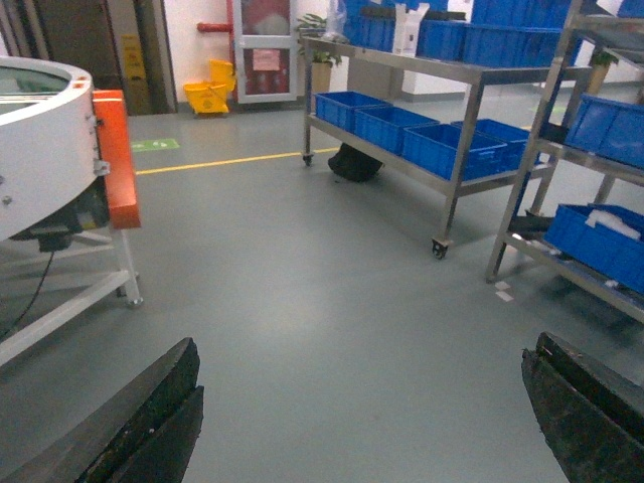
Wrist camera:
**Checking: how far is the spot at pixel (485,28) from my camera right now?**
Approximately 73.3 in.

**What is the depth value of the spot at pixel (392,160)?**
Around 87.4 in.

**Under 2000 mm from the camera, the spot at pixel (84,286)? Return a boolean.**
true

